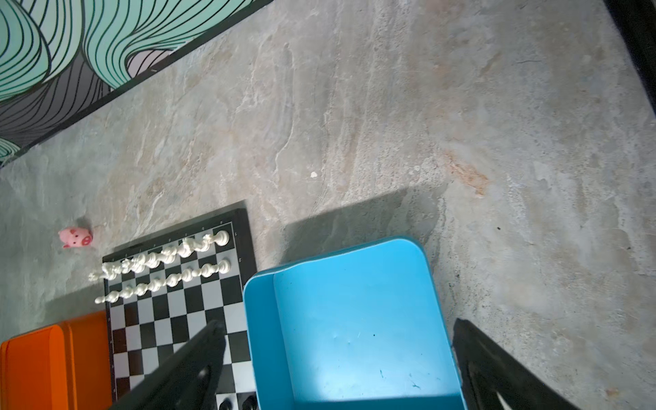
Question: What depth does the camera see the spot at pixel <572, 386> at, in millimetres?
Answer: 198

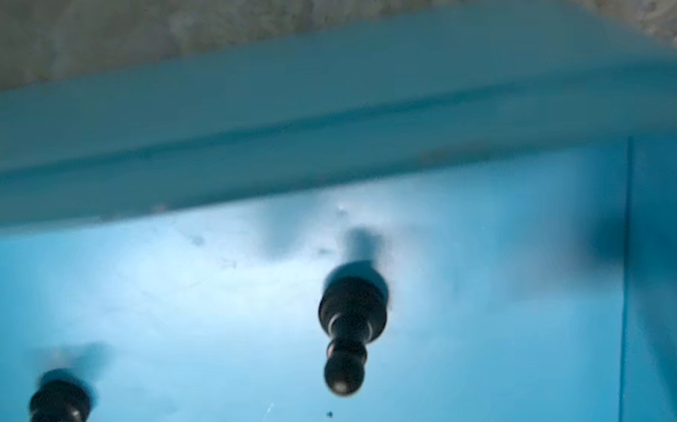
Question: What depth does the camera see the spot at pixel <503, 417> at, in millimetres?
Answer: 131

